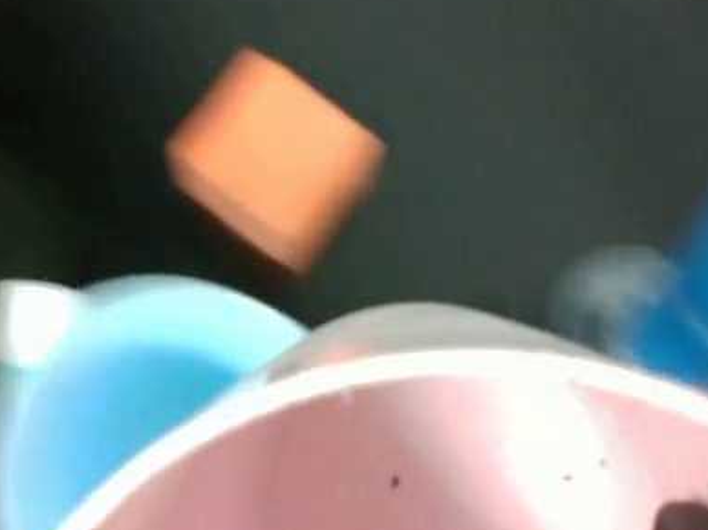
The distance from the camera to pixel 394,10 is 35.9cm.
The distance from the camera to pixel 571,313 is 34.5cm.
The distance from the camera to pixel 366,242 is 34.2cm.
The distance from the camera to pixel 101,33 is 34.5cm.
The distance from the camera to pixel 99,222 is 33.2cm.
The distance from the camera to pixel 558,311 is 34.4cm.
